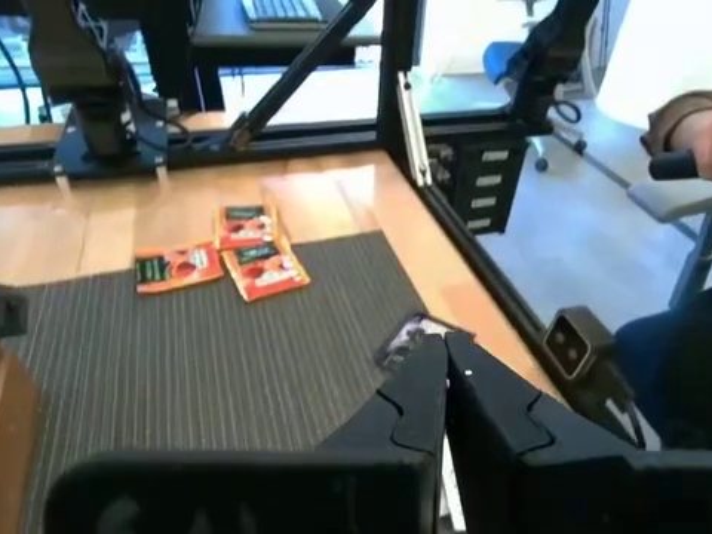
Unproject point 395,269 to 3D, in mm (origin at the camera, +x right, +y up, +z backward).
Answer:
(42, -2, -498)

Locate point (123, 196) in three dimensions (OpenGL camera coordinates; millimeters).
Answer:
(-269, 82, -587)

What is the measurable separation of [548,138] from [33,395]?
2765 mm

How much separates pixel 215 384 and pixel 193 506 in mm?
368

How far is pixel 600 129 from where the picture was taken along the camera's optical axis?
2.77 metres

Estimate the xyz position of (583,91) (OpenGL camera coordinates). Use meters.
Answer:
(1.561, 1.206, -3.152)

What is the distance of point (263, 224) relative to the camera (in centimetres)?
54.5

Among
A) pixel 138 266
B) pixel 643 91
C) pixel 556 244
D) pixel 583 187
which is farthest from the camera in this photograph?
pixel 643 91

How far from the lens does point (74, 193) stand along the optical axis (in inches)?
23.08

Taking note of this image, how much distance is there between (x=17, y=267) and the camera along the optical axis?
1.595 ft

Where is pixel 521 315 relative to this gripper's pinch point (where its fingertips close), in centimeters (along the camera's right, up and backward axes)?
(13.7, -2.6, -33.5)

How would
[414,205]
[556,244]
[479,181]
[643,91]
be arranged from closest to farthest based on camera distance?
[414,205] < [479,181] < [556,244] < [643,91]

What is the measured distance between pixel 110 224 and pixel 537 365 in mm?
462

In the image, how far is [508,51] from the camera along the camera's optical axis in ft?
7.85

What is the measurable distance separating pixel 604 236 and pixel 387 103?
1607 mm

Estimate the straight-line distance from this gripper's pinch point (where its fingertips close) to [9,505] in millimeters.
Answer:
322

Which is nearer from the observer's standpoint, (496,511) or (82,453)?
(496,511)

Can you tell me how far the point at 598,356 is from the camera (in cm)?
35.1

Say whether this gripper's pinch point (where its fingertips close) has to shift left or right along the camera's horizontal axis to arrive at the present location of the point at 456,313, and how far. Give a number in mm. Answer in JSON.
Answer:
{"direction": "right", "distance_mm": 75}

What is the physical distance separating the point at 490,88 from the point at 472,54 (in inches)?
9.70

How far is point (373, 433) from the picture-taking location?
2.41 inches

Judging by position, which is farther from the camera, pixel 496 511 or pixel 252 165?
pixel 252 165

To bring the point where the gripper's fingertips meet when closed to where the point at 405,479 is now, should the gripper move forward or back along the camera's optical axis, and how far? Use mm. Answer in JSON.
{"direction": "back", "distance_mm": 73}

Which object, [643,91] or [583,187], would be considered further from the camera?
[643,91]

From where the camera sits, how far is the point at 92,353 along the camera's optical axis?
408 millimetres

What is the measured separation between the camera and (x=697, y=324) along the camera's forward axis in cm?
63.1

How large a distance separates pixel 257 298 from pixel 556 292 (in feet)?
4.68
